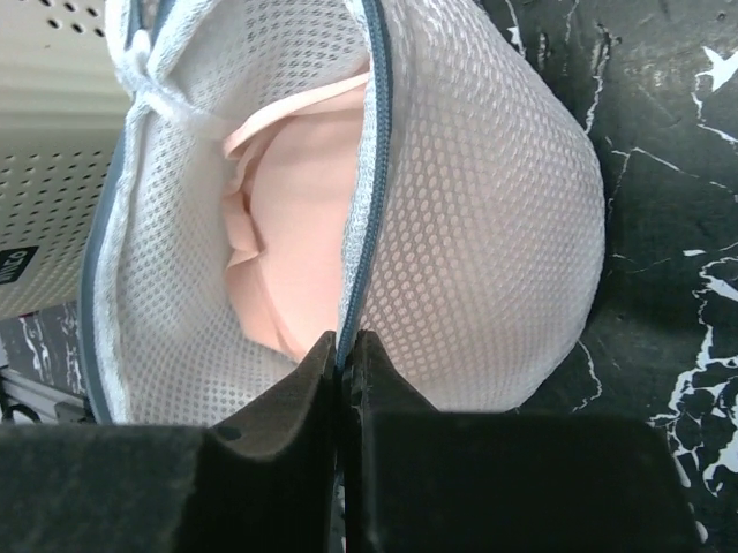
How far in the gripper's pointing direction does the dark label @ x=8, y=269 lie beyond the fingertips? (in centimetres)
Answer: Approx. 13.2cm.
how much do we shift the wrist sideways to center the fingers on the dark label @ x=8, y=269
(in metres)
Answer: I'd say 0.224m left.
